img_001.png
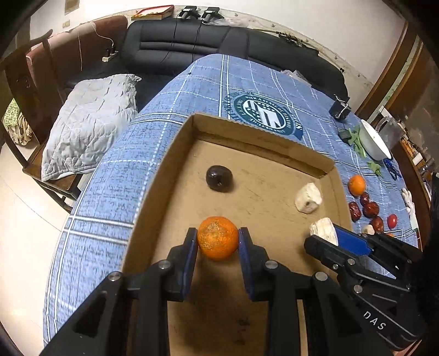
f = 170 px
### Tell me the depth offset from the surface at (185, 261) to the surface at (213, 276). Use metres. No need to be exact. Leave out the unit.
0.04

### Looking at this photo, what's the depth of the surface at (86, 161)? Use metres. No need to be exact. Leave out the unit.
0.41

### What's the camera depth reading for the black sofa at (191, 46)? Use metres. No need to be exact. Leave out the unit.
0.82

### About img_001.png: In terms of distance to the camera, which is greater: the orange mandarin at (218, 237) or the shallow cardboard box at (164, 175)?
shallow cardboard box

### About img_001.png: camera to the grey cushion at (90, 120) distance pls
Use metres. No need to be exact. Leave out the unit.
0.39

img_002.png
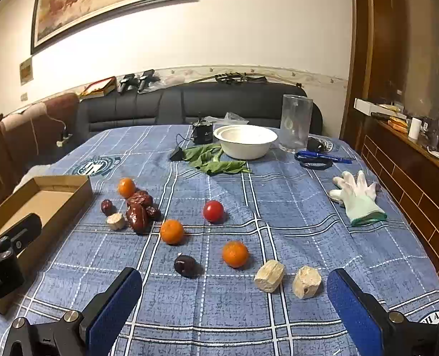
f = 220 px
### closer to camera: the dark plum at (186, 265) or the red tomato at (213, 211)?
dark plum

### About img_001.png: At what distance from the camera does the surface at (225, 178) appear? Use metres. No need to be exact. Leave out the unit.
0.15

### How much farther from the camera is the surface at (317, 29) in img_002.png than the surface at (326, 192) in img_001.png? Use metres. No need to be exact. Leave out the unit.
1.00

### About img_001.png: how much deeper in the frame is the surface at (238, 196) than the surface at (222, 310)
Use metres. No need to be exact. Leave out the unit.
0.06

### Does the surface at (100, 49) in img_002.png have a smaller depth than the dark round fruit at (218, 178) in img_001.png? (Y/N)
N

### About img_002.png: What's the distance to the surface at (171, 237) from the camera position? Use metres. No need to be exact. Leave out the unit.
0.26

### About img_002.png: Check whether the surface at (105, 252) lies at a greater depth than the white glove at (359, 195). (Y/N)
N

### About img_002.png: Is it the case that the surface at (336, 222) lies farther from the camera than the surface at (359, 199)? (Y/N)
N

